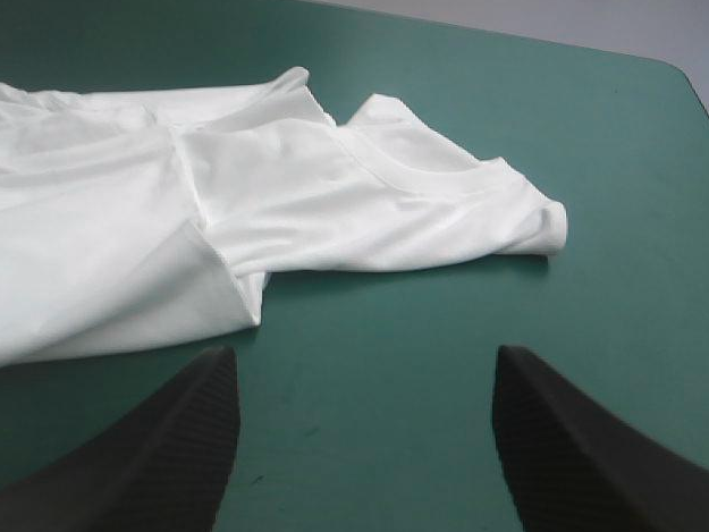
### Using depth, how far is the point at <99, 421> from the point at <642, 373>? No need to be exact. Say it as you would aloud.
Eleven inches

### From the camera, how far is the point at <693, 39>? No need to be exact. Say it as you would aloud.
Twenty-eight inches

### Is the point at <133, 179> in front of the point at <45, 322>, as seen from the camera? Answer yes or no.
No

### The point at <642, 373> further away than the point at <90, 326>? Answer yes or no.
Yes

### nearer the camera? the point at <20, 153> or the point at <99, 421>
The point at <99, 421>

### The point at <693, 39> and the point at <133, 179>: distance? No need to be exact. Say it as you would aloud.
Twenty-eight inches

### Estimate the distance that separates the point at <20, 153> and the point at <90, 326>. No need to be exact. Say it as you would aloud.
Six inches

